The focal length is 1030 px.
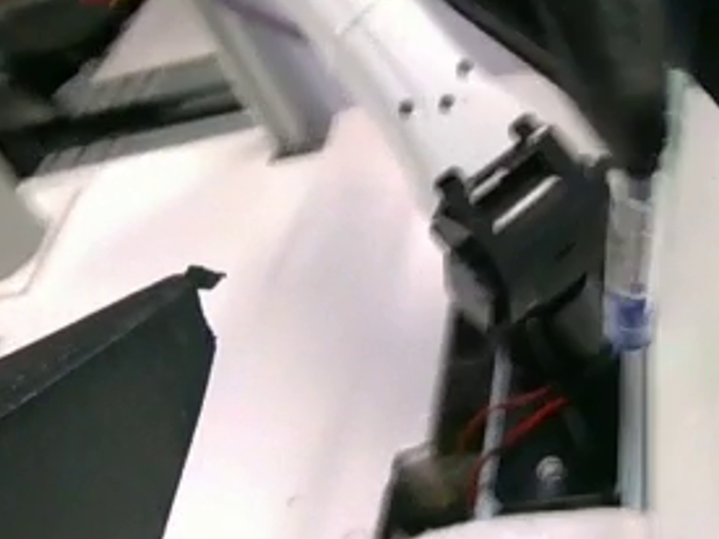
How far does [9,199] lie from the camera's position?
881 mm

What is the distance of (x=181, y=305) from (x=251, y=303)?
0.596 metres

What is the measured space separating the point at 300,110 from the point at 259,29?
0.255ft

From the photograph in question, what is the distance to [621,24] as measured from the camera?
112mm

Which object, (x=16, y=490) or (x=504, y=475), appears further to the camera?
(x=504, y=475)

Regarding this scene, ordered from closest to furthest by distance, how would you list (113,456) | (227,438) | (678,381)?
(113,456)
(678,381)
(227,438)

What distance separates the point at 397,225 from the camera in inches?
29.00

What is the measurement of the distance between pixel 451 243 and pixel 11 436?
0.398m

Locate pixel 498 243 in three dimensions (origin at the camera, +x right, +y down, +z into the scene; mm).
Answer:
(65, -12, 474)

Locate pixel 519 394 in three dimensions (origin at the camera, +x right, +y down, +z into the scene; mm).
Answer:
(90, 69, 572)

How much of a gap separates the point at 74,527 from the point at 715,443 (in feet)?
1.463

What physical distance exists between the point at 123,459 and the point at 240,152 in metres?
0.779

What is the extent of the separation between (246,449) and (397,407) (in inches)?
3.80

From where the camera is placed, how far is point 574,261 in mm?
488

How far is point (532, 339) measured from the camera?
53.9 centimetres

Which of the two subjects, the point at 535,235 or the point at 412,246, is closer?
the point at 535,235

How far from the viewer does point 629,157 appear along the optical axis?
0.114 metres

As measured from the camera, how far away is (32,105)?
8.339 feet

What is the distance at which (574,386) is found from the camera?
1.818 ft

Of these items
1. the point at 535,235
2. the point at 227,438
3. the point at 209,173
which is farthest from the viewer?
the point at 209,173

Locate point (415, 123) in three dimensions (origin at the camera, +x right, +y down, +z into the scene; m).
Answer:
(0.027, -0.069, 0.483)

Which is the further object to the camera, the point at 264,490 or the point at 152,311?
the point at 264,490

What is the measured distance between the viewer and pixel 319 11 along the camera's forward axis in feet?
1.616
